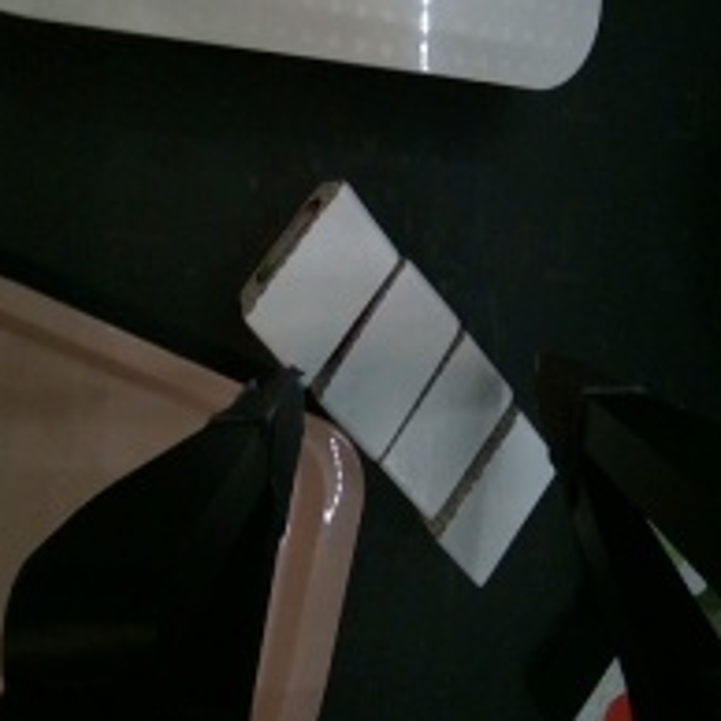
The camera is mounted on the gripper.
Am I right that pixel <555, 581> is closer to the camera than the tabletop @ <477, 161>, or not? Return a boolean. False
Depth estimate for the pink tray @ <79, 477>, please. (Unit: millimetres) I'd estimate 170 millimetres.
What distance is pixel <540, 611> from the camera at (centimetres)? 21.8 centimetres from the camera.
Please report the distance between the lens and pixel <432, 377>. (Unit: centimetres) I'd estimate 16.0 centimetres.
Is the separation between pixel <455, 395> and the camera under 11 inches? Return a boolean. True
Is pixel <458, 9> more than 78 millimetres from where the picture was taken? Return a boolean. True
